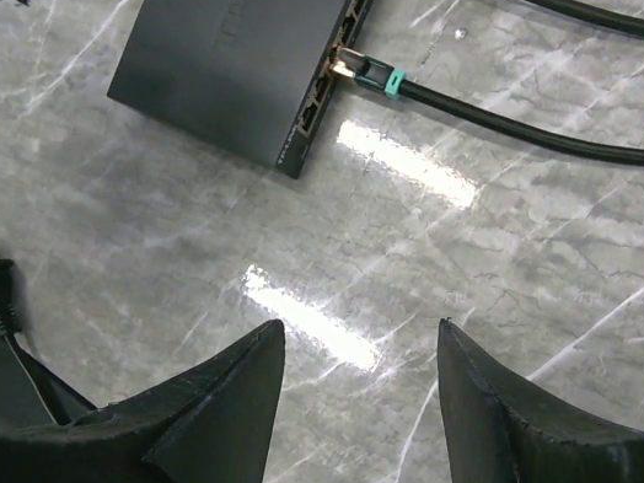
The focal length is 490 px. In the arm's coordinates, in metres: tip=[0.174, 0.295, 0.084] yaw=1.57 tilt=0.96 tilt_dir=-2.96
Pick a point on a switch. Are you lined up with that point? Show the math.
Switch: pixel (237, 57)
Where the gripper would land if it went straight down: (407, 325)
Error right in the image ≈ -0.071 m
Error up in the image ≈ 0.121 m
Image right, in the arm's axes = (cos(yaw), sin(yaw)) = (cos(1.57), sin(1.57)) = (0.001, 1.000)
Image up, in the arm's axes = (-sin(yaw), cos(yaw)) = (-1.000, 0.001)
Move = error right × image right + error up × image up = -0.071 × (0.001, 1.000) + 0.121 × (-1.000, 0.001) = (-0.121, -0.071) m
Goal = tip + move = (0.174, 0.295) + (-0.121, -0.071) = (0.053, 0.224) m
Distance to move = √((-0.121)² + (-0.071)²) = 0.140 m
Lined up (within 0.02 m)? 0.140 ≥ 0.02, so no
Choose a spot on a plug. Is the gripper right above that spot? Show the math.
Plug: pixel (364, 71)
Where the gripper would land if it went straight down: (407, 325)
Error right in the image ≈ -0.015 m
Error up in the image ≈ 0.112 m
Image right, in the arm's axes = (cos(yaw), sin(yaw)) = (cos(1.57), sin(1.57)) = (0.001, 1.000)
Image up, in the arm's axes = (-sin(yaw), cos(yaw)) = (-1.000, 0.001)
Move = error right × image right + error up × image up = -0.015 × (0.001, 1.000) + 0.112 × (-1.000, 0.001) = (-0.112, -0.015) m
Goal = tip + move = (0.174, 0.295) + (-0.112, -0.015) = (0.062, 0.280) m
Distance to move = √((-0.112)² + (-0.015)²) = 0.113 m
Lined up (within 0.02 m)? 0.113 ≥ 0.02, so no
